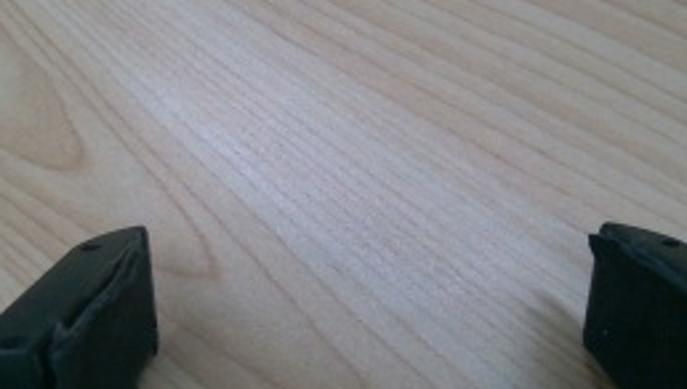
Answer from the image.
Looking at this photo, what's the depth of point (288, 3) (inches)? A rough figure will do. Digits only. 6
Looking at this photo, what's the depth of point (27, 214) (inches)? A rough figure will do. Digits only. 5
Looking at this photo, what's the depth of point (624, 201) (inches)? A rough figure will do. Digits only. 5
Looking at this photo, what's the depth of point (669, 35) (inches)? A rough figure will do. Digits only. 6
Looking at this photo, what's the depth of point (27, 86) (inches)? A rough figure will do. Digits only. 5
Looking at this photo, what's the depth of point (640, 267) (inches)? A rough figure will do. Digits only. 3
